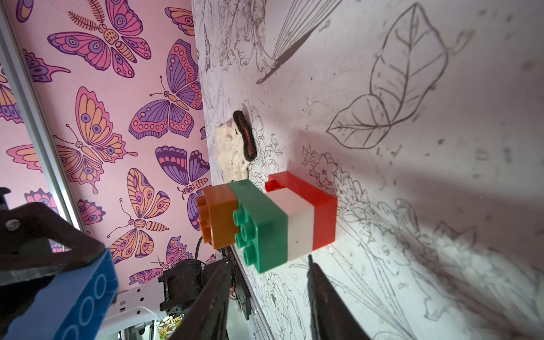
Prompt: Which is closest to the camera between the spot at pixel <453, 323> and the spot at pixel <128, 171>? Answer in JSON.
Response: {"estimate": "spot at pixel <453, 323>"}

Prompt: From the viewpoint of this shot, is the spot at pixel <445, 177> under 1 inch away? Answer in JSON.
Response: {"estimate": false}

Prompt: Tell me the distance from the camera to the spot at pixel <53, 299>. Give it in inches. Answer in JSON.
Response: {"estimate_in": 4.0}

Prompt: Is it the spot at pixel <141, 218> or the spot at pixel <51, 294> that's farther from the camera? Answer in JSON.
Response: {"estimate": "spot at pixel <141, 218>"}

